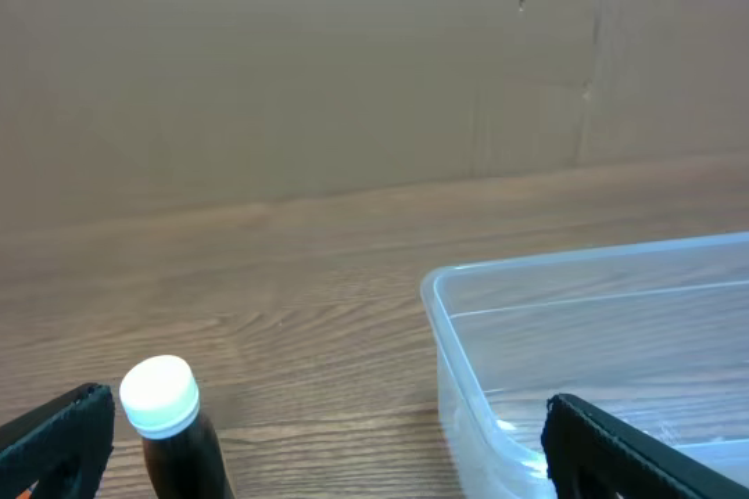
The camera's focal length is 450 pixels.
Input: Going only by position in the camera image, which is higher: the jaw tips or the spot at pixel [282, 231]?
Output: the spot at pixel [282, 231]
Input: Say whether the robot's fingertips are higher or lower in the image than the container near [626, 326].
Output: lower
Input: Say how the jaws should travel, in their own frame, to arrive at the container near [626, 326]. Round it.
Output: right 7in; down 4in; forward 6in
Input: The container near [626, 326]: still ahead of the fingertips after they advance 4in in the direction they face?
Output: yes
